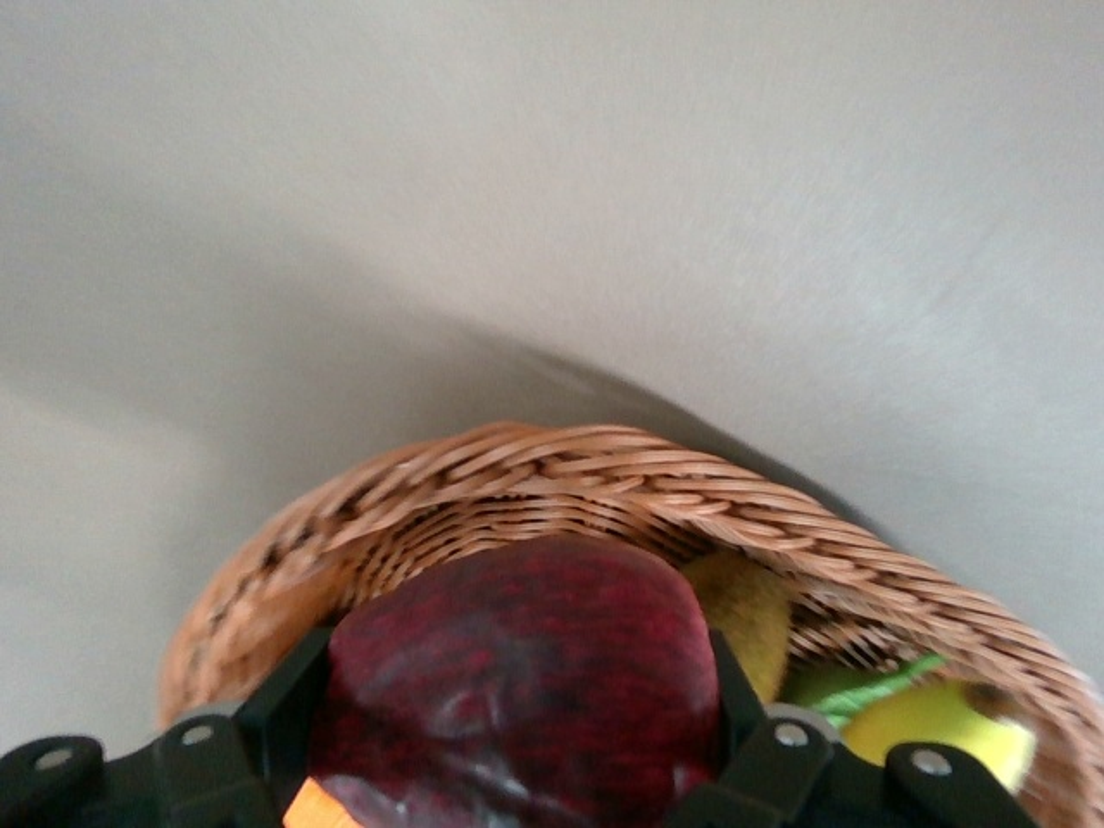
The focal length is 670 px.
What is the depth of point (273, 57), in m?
0.197
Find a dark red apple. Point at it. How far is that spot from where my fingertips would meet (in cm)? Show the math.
Where the fingertips would meet: at (515, 674), depth ≈ 16.4 cm
Dark red apple: at (516, 689), depth ≈ 11.5 cm
Ahead = object depth - fingertip depth = 11.5 - 16.4 = -4.9 cm
Right of the fingertips ≈ 0.3 cm
Down from the fingertips ≈ -1.6 cm
Straight-line distance = √(ahead² + right² + down²) = √((-4.9)² + 0.3² + (-1.6)²) = 5.2 cm
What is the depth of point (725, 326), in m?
0.232
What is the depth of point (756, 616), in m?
0.219
